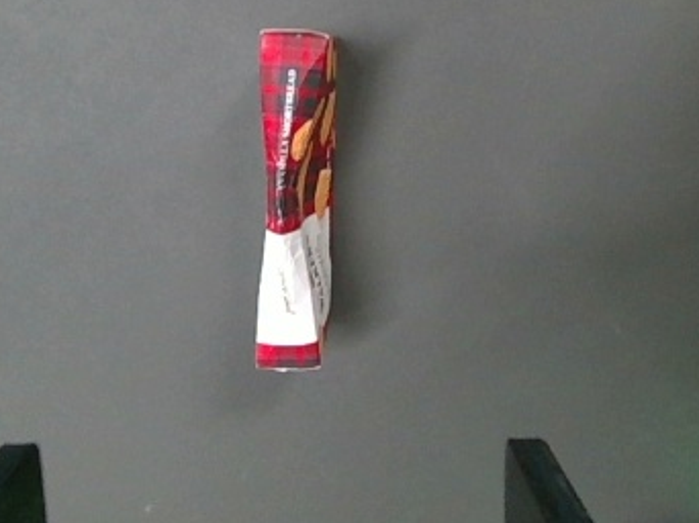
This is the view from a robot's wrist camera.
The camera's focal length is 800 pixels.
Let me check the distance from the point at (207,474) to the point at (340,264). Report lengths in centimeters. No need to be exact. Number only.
20
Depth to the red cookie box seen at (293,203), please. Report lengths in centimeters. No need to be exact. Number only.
48
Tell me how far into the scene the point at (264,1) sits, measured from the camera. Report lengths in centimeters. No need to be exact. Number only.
55
